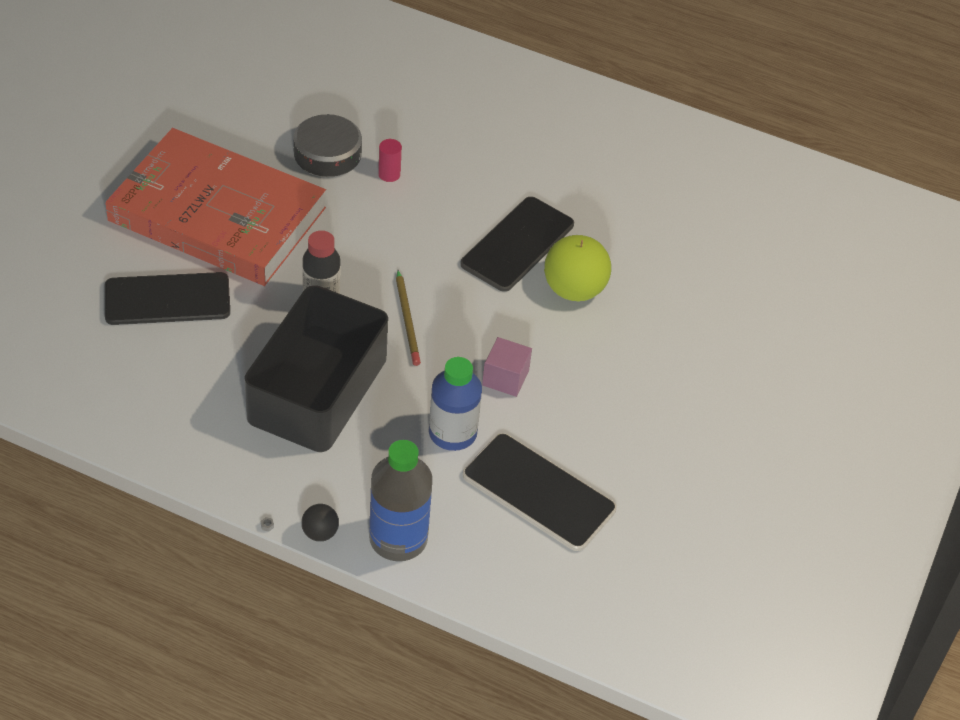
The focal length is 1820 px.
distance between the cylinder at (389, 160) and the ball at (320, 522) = 2 ft.
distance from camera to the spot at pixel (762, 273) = 7 ft.
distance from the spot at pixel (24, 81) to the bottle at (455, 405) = 3 ft.
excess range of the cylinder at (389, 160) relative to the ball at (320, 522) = 1 ft.
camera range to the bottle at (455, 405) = 6 ft.
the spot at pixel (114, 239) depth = 7 ft.
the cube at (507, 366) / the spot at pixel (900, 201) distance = 2 ft.
